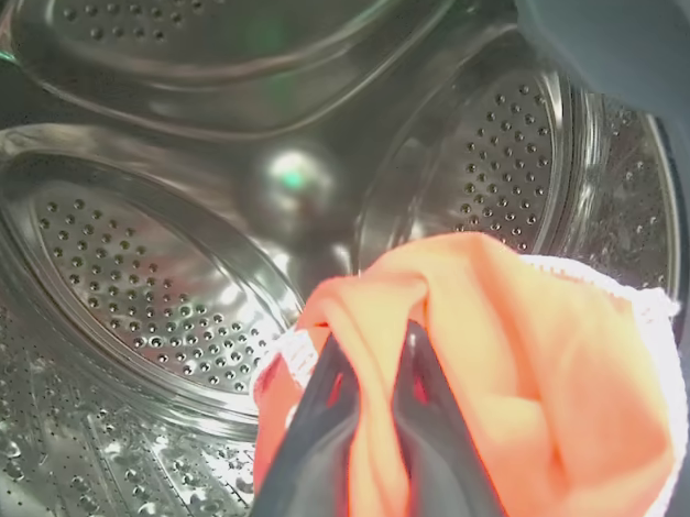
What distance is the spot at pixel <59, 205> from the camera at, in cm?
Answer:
47.7 cm
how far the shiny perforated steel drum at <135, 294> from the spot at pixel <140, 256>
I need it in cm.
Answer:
3.7 cm
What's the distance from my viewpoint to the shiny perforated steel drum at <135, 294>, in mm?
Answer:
506 mm
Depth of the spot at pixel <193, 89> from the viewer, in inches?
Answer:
16.8 in
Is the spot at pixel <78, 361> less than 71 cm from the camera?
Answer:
yes
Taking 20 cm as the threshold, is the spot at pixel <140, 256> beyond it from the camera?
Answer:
yes
